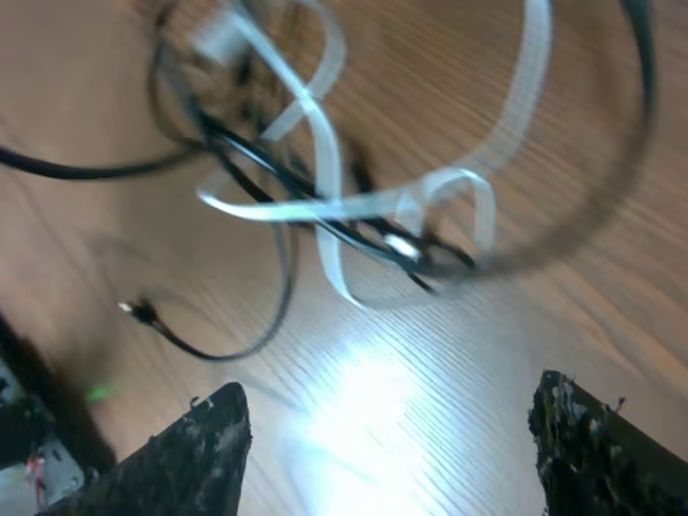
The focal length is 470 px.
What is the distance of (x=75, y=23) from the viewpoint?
1.790ft

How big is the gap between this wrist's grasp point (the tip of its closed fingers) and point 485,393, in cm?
25.0

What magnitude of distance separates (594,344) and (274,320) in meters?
0.25

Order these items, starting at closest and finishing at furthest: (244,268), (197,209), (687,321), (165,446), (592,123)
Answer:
(165,446)
(687,321)
(592,123)
(244,268)
(197,209)

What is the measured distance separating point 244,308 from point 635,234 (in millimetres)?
311

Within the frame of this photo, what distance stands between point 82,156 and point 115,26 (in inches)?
5.70

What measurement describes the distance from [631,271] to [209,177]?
1.170 feet

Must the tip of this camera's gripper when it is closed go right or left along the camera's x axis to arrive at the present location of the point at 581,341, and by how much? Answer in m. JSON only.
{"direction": "right", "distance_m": 0.148}

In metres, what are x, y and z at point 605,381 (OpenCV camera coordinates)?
(0.167, 0.079, 0.284)

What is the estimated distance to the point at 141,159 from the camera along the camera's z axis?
0.49 metres

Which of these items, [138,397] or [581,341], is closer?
[581,341]

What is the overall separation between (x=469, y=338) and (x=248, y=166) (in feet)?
0.80

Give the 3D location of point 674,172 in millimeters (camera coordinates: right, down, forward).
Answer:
(203, -53, 270)

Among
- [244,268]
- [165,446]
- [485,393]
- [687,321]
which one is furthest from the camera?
[244,268]

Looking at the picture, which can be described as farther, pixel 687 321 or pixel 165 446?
pixel 687 321

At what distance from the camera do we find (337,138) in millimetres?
381

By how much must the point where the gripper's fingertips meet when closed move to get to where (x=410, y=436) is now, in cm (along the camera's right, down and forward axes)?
(4.3, 9.9, 24.9)

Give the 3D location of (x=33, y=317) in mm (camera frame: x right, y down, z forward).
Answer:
(-358, 69, 562)

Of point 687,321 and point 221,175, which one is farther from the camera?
point 221,175

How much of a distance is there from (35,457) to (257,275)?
0.31 m

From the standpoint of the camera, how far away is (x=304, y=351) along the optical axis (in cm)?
38.9

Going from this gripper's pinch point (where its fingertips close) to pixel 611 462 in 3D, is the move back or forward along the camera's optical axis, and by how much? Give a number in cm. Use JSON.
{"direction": "back", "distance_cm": 2.8}

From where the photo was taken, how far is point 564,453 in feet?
0.27

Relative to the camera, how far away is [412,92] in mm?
352

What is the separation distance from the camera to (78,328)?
524mm

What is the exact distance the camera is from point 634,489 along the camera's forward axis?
2.39 inches

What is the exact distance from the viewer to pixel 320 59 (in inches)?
15.39
